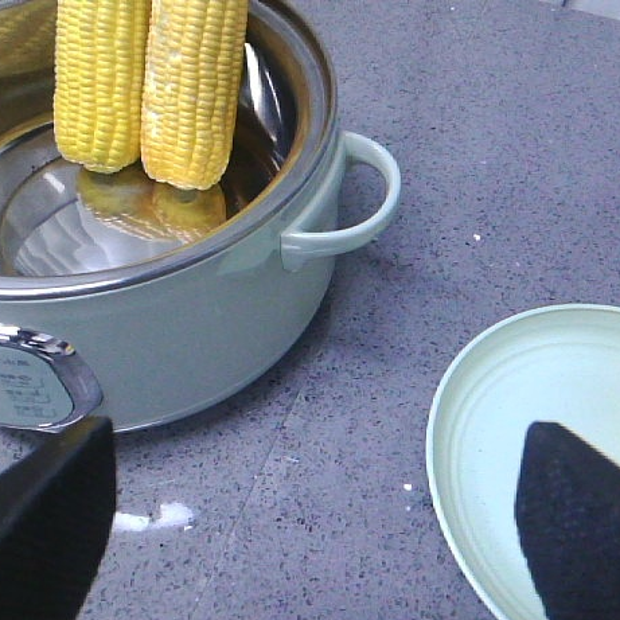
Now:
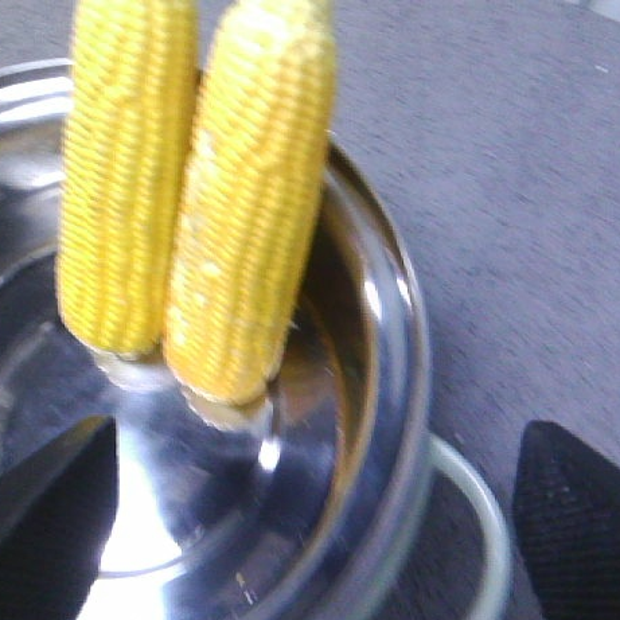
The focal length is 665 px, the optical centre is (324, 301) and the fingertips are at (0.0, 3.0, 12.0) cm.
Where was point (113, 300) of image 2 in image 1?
[102, 110]
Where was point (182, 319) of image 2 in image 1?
[155, 114]
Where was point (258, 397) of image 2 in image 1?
[215, 184]
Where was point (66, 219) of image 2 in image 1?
[62, 44]
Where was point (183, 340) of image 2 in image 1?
[157, 132]
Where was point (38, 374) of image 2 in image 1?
[39, 206]
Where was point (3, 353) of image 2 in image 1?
[9, 191]
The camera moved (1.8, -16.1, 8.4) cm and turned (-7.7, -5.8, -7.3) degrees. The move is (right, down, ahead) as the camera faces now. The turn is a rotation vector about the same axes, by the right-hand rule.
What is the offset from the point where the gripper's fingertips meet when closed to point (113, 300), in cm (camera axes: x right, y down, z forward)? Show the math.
Same point in image 1: (102, 110)
Lens distortion: small
Without the rotation = (102, 110) rotated by (7.7, 5.8, 7.3) degrees = (197, -8)
Parallax in y = -8 − 300 = -308 px
Pixels from centre = -8 − 301 = -309 px
Depth = (focal length × move down − pixels from centre × move ahead) / parallax = (665 × (-16.1) − (-309) × 8.4) / (-308) = (-10706.5 − (-2595.6)) / (-308) = -8110.9 / (-308) = 26.3 cm
Right of the camera = (x − centre x) × depth / focal length = (113 − 324) × 26.3 / 665 = -8.3 cm
Down from the camera = (y − centre y) × depth / focal length = (300 − 301) × 26.3 / 665 = 0.0 cm
From the fingertips = (right, down, depth) − fingertips = (-8.3, 0.0, 26.3) − (0.0, 3.0, 12.0) = (-8.3, -3.0, 14.3) cm
Is that point where the fingertips would close? no
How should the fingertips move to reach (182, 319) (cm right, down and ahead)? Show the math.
Same point in image 1: (155, 114)
Lens distortion: small
Without the rotation = (155, 114) rotated by (7.7, 5.8, 7.3) degrees = (250, 1)
Parallax in y = 1 − 319 = -318 px
Pixels from centre = 1 − 301 = -300 px
Depth = (focal length × move down − pixels from centre × move ahead) / parallax = (665 × (-16.1) − (-300) × 8.4) / (-318) = (-10706.5 − (-2520)) / (-318) = -8186.5 / (-318) = 25.7 cm
Right of the camera = (x − centre x) × depth / focal length = (182 − 324) × 25.7 / 665 = -5.5 cm
Down from the camera = (y − centre y) × depth / focal length = (319 − 301) × 25.7 / 665 = 0.7 cm
From the fingertips = (right, down, depth) − fingertips = (-5.5, 0.7, 25.7) − (0.0, 3.0, 12.0) = (-5.5, -2.3, 13.7) cm
Is that point where the fingertips would close? no
